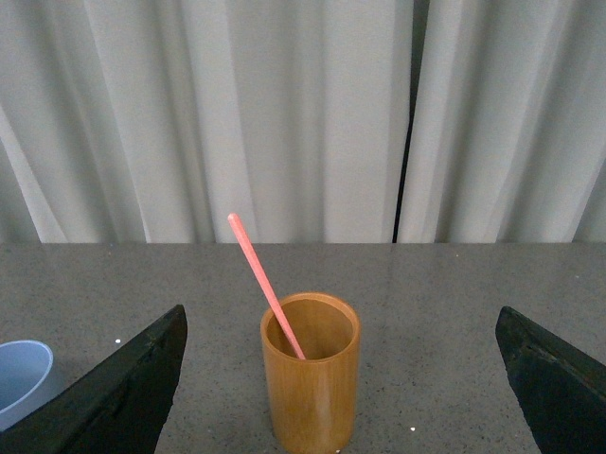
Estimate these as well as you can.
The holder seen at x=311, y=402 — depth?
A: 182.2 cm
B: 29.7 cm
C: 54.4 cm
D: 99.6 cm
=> B: 29.7 cm
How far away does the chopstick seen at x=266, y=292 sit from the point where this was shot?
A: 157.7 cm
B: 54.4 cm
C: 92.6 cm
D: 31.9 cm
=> D: 31.9 cm
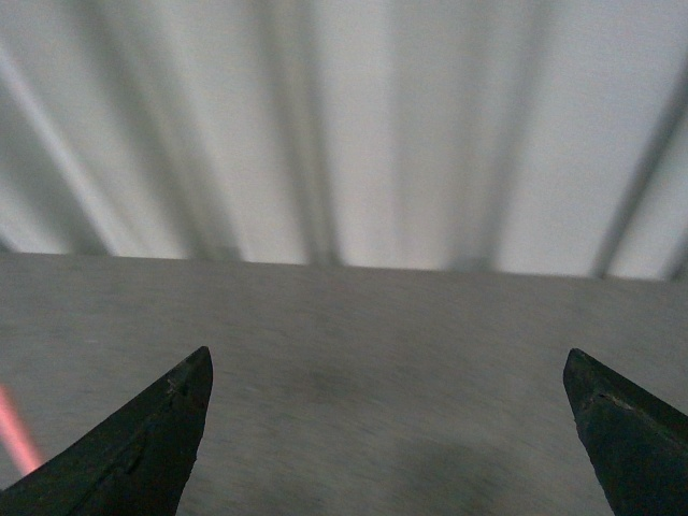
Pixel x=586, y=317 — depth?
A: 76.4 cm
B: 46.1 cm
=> B: 46.1 cm
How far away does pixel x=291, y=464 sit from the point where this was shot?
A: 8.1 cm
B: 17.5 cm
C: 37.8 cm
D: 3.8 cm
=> C: 37.8 cm
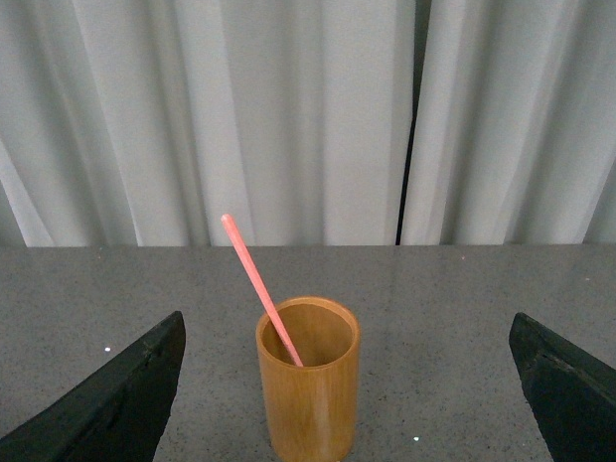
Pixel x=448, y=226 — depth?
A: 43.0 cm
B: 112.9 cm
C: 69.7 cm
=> C: 69.7 cm
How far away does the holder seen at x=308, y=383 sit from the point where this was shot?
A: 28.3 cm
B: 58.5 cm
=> A: 28.3 cm
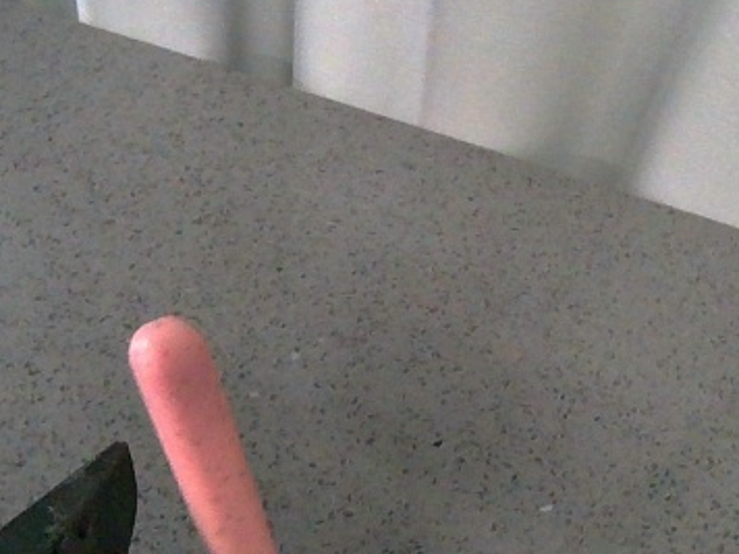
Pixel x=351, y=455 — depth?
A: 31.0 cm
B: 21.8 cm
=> A: 31.0 cm
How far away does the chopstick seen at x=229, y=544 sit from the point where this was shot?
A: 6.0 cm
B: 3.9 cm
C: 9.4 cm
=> C: 9.4 cm
